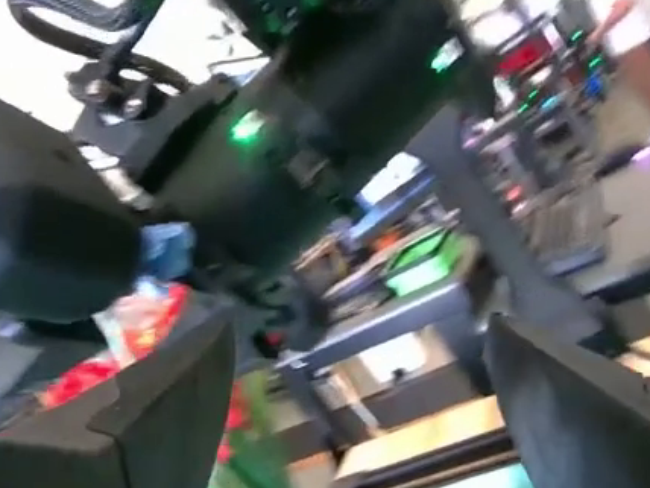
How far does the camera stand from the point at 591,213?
2.783 ft

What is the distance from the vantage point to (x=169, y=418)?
0.228ft

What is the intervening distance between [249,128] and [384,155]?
4.8 cm

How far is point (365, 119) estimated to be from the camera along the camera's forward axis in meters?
0.161

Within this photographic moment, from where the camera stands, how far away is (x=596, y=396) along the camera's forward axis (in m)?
0.070

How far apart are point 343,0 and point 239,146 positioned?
57 mm

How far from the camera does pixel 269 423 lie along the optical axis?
0.345 m

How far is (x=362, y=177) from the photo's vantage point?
172 mm

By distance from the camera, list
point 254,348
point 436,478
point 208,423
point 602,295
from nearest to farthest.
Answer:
point 208,423
point 254,348
point 436,478
point 602,295

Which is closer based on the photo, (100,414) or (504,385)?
(100,414)

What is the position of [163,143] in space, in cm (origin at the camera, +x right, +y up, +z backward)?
(-5.5, 3.4, -16.5)

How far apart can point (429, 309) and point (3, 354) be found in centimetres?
70.9

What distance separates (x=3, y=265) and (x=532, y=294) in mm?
448

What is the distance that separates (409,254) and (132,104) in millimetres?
746

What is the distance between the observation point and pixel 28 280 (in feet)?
0.329

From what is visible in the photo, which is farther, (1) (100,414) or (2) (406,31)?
(2) (406,31)

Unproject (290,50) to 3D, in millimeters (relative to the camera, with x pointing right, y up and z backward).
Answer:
(-11, 63, -160)

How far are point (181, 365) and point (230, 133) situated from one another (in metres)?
0.099

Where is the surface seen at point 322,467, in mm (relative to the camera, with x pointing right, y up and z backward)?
(-14, -1202, -2627)

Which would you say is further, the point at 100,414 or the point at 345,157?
the point at 345,157

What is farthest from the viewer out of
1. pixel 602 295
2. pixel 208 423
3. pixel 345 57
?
pixel 602 295

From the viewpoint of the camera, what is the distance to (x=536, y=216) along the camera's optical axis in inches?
38.07

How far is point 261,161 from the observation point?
0.516 ft
